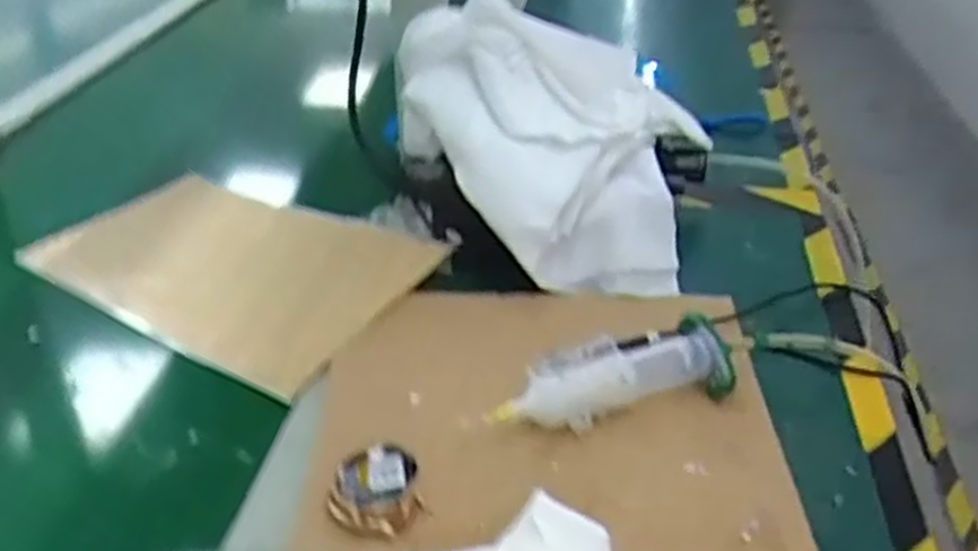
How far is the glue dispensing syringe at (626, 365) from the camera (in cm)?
50.3
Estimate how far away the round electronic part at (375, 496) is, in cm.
44.0
